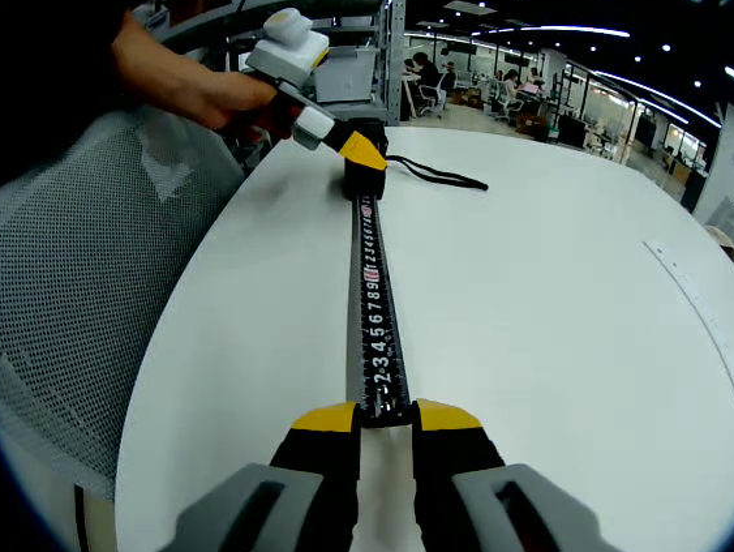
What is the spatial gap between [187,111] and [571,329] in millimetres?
406

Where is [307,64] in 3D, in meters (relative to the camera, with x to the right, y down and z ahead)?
(-0.068, -0.220, 0.223)

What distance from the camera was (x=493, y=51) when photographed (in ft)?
14.05

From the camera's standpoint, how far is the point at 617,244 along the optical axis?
0.24 m

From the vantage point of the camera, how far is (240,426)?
0.13 m

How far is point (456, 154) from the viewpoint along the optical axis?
427 mm

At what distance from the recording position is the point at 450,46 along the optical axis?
14.387 ft

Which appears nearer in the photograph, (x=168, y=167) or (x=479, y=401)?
(x=479, y=401)

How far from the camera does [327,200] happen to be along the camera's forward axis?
1.005 ft

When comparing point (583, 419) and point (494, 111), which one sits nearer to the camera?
point (583, 419)

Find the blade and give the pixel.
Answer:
(374, 303)

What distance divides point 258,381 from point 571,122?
18.679ft

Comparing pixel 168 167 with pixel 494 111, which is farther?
pixel 494 111

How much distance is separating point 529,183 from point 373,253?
31.2 cm

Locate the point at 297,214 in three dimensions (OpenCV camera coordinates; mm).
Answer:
(-75, -65, 284)

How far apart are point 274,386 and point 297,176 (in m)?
0.30

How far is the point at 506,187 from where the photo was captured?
0.34 metres

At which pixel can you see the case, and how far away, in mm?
(361,178), 283 mm

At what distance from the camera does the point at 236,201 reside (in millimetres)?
317

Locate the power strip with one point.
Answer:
(698,303)
